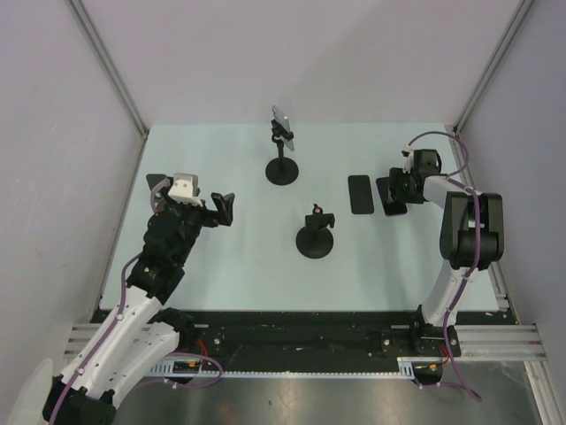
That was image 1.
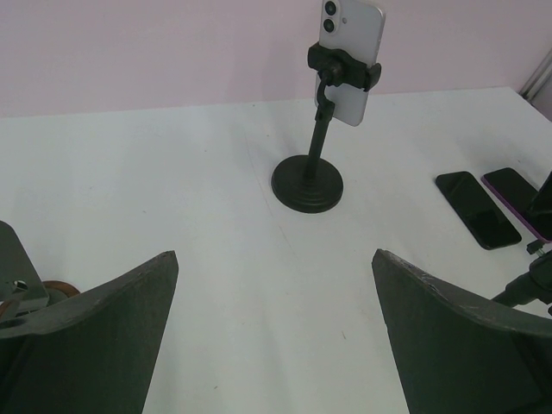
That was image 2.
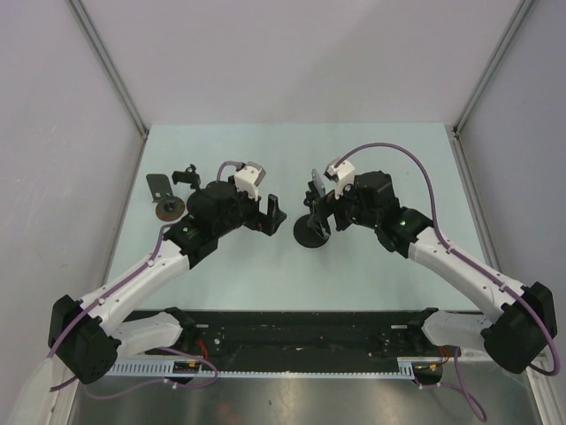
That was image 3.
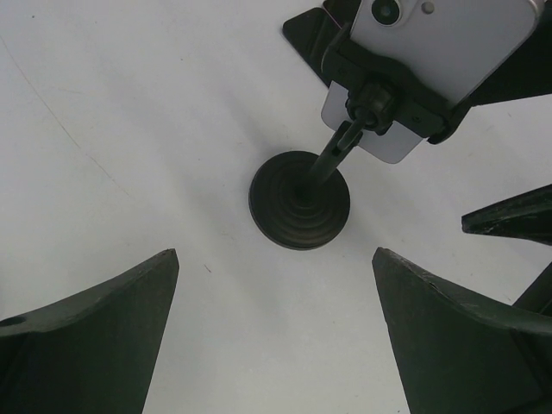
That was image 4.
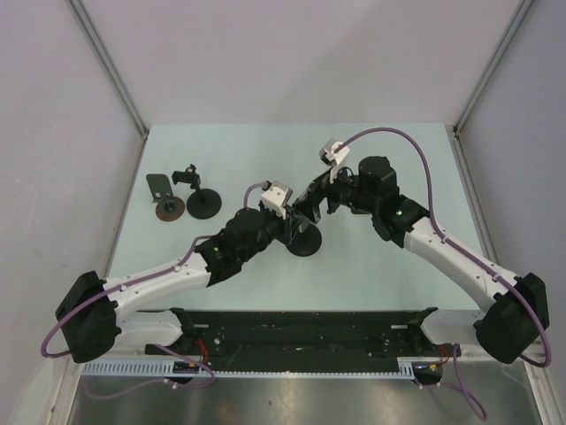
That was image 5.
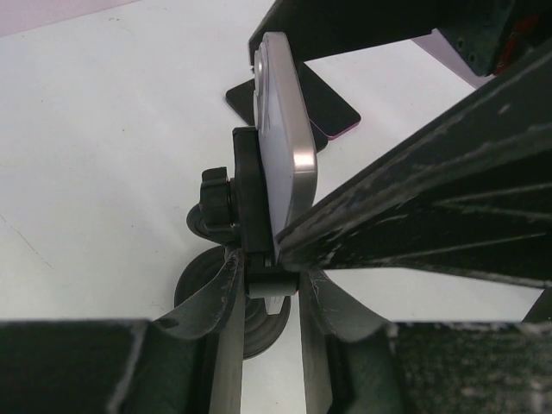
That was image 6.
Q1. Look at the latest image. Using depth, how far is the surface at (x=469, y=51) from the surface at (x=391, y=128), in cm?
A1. ~37.4 cm

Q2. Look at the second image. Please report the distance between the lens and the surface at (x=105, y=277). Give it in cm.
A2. ~40.5 cm

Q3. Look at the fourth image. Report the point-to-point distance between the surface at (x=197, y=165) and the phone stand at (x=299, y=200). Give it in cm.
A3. ~11.9 cm

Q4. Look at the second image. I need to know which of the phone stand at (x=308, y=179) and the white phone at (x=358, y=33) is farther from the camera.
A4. the phone stand

